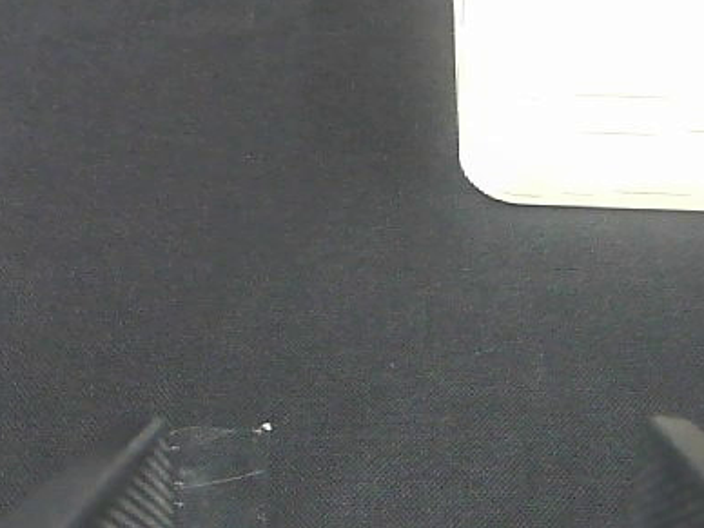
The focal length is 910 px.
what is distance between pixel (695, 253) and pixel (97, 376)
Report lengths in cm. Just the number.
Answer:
27.8
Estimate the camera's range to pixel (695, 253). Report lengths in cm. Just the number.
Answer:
42.7
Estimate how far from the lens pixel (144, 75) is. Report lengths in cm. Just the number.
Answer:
49.9
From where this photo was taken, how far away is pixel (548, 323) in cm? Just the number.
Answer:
40.2
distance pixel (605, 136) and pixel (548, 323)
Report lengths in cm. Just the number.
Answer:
8.7
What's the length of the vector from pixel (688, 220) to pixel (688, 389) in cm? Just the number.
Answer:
9.7
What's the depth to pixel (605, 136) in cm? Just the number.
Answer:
39.6
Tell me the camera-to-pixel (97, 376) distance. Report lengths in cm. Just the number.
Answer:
38.7
